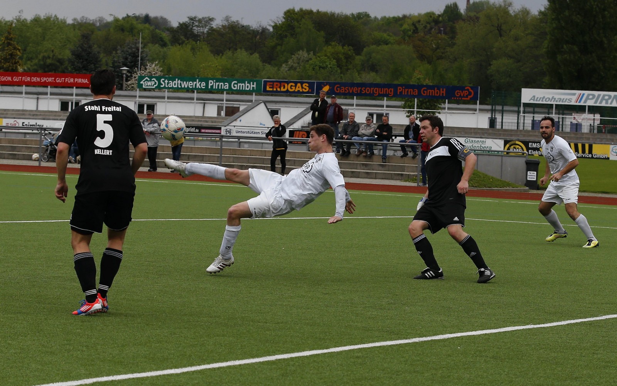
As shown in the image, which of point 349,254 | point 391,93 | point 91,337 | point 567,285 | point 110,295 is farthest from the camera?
point 391,93

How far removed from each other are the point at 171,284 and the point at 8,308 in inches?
71.3

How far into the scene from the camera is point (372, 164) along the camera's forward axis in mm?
27312

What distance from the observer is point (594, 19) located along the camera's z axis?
229ft

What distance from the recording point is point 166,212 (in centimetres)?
1498

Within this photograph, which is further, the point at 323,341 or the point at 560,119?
the point at 560,119

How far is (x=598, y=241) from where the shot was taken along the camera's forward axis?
42.3 feet

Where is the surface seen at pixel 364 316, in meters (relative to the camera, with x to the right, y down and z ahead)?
(0.47, 1.03, 6.43)

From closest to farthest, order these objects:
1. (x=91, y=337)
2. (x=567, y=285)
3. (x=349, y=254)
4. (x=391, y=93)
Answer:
(x=91, y=337)
(x=567, y=285)
(x=349, y=254)
(x=391, y=93)

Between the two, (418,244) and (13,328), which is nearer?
(13,328)

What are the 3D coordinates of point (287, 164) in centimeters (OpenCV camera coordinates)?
(-77, -104, 2852)

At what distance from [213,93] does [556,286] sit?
61.6 m

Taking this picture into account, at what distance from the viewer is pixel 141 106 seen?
64500 millimetres

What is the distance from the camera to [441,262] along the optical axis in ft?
32.8

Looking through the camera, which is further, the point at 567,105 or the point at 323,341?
the point at 567,105

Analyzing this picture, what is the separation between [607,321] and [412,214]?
32.9ft

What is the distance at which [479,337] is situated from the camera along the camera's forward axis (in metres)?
5.77

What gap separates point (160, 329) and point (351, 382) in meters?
1.76

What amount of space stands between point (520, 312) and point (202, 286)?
304cm

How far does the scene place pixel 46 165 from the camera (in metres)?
28.1

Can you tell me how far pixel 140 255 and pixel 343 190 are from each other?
292cm

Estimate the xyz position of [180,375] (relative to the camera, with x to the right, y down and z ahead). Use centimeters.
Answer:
(-76, 108, 458)

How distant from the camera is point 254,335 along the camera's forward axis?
5.62 m
